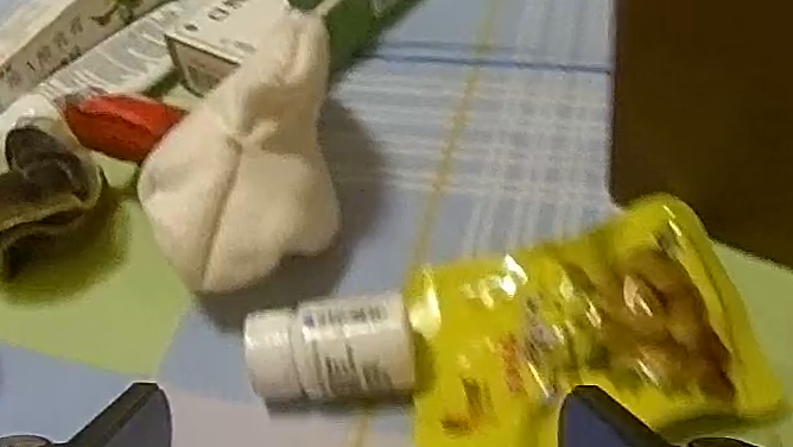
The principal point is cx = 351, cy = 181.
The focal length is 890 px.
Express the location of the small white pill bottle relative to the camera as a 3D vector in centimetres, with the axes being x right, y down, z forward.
(-1.1, 4.5, 24.6)
